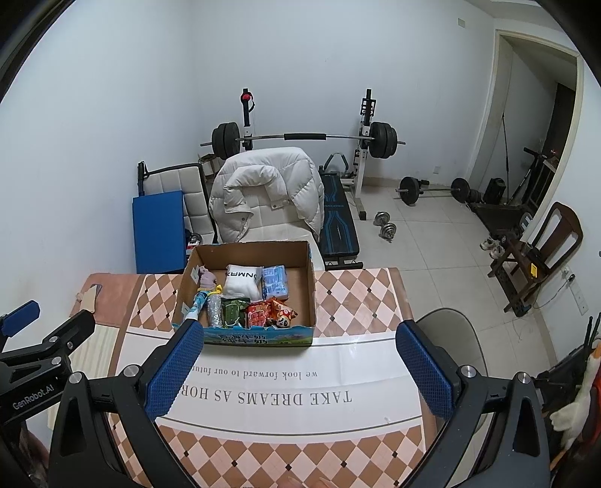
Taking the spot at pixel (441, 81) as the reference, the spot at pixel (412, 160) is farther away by 68 cm.
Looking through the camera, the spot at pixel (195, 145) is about 166 cm away.
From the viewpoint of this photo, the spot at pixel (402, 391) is 44 cm away.
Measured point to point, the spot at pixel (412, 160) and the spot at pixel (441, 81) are 96 cm apart.
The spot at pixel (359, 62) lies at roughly 140 cm from the camera.
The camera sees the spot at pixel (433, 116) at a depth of 169 cm.
